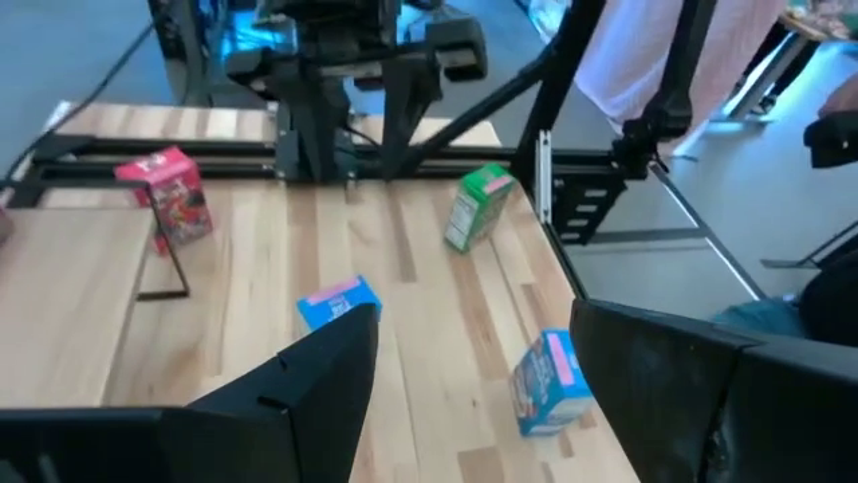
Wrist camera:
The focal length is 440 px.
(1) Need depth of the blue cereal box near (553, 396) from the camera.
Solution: 16.9 inches.
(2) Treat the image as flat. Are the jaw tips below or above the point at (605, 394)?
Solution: The jaw tips appear above the point at (605, 394) in the image.
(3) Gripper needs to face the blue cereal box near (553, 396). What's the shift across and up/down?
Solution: Needs 4.2 inches right and 9.1 inches down to point at the blue cereal box near (553, 396).
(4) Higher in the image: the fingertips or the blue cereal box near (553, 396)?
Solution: In the image, the fingertips appear higher than the blue cereal box near (553, 396).
